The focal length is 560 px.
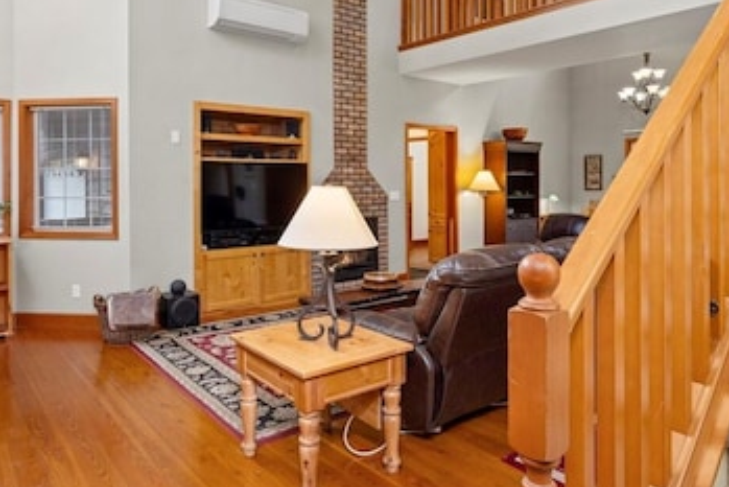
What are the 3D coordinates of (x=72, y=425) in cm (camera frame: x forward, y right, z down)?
(315, -158, 96)

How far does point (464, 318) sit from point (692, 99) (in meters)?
1.73

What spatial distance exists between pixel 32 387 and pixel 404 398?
2.42m

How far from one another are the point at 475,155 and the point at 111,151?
484cm

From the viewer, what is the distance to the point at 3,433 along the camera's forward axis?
3042 millimetres

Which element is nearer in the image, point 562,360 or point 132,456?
point 562,360

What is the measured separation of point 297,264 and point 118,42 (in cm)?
275

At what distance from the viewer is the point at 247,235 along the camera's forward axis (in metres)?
5.67

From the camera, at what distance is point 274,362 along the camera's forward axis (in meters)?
2.41

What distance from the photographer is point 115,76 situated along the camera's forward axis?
472 cm

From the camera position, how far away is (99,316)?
482cm

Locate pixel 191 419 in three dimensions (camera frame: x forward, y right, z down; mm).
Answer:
(3209, -955, 943)

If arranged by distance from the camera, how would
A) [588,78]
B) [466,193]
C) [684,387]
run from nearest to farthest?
[684,387]
[466,193]
[588,78]

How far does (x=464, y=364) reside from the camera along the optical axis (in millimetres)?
2950

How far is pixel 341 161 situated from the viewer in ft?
20.8

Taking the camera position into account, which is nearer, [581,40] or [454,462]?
[454,462]

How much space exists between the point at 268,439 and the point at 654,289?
2.25m

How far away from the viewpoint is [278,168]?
588 centimetres

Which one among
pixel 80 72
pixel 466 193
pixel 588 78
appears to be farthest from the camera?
pixel 588 78

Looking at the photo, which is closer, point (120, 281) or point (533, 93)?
point (120, 281)

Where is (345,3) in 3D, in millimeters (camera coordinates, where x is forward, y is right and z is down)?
(6199, -219, -2802)

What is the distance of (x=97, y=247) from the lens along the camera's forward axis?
16.2 ft

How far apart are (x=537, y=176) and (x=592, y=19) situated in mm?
4059
